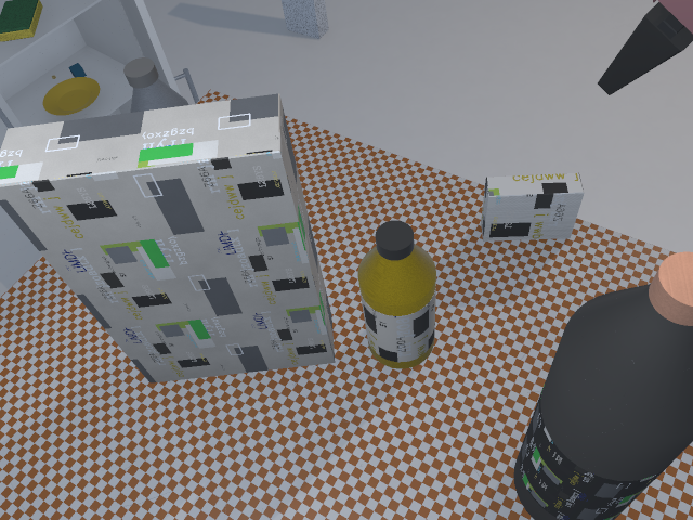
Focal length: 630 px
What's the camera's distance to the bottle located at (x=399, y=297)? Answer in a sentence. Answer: That's 0.511 m.
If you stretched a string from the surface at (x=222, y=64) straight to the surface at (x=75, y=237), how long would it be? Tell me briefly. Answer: 2.120 m or so.
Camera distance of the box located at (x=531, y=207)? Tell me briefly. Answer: About 0.637 m from the camera.
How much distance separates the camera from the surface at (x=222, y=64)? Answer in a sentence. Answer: It's roughly 2.406 m from the lens.
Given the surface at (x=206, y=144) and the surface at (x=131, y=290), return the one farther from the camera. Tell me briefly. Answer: The surface at (x=131, y=290), by depth.
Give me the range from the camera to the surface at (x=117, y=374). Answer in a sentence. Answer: It's about 0.638 m away.
